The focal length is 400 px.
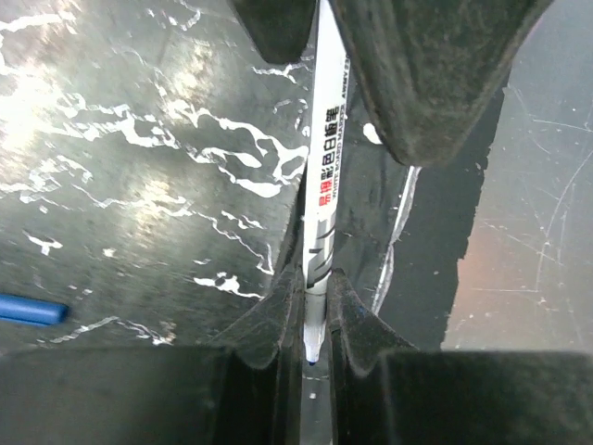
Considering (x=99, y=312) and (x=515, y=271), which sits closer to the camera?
(x=99, y=312)

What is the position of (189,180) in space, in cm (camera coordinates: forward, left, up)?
(25.1, 6.5, 2.6)

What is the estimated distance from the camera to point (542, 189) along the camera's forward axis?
28.5 cm

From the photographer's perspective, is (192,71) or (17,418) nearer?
(17,418)

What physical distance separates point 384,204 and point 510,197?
0.317ft

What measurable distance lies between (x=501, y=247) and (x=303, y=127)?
0.542 ft

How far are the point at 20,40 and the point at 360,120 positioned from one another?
0.21m

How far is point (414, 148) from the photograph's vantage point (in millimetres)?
70

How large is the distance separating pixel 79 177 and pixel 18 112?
0.160ft

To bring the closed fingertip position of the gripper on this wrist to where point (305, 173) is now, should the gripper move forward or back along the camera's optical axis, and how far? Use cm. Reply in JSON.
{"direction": "forward", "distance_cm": 11.3}

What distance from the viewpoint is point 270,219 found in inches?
10.12

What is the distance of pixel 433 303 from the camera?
0.889 ft

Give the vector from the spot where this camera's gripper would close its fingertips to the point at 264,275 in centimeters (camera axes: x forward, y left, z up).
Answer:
(10.7, 2.7, -1.5)

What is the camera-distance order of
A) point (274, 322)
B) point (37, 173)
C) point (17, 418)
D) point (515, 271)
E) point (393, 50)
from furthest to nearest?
point (515, 271), point (37, 173), point (274, 322), point (393, 50), point (17, 418)

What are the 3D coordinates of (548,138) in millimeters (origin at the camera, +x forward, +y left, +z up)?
(287, -189, 63)

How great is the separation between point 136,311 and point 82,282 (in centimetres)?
3.5

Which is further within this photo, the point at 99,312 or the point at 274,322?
the point at 99,312

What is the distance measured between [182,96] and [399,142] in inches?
8.33

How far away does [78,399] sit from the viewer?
3.2 centimetres

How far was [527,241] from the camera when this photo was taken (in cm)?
28.3

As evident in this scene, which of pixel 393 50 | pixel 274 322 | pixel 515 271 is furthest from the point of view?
pixel 515 271

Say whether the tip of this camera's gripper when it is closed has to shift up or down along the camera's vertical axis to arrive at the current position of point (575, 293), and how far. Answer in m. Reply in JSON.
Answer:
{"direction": "down", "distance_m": 0.035}

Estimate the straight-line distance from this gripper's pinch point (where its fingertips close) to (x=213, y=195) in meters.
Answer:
0.12

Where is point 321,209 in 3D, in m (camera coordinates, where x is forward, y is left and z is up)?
(0.127, -0.008, 0.004)

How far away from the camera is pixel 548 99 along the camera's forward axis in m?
0.29

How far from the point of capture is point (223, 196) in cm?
25.3

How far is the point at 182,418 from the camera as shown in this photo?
3.0 centimetres
